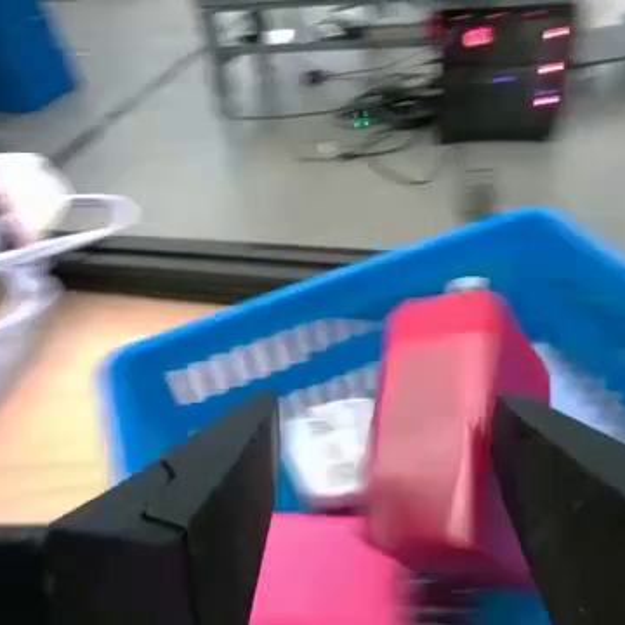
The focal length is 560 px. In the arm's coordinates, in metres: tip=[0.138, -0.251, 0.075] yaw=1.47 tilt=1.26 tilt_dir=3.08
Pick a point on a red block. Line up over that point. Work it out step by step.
Red block: pixel (440, 426)
Going straight down, the gripper lands at: (402, 598)
Error right in the image ≈ 0.012 m
Error up in the image ≈ 0.002 m
Image right, in the arm's axes = (cos(yaw), sin(yaw)) = (cos(1.47), sin(1.47)) = (0.101, 0.995)
Image up, in the arm's axes = (-sin(yaw), cos(yaw)) = (-0.995, 0.101)
Move = error right × image right + error up × image up = 0.012 × (0.101, 0.995) + 0.002 × (-0.995, 0.101) = (-0.001, 0.012) m
Goal = tip + move = (0.138, -0.251) + (-0.001, 0.012) = (0.137, -0.239) m
Length of the move = √((-0.001)² + 0.012²) = 0.012 m
Lined up before moving (within 0.02 m)? 0.012 < 0.02, so yes
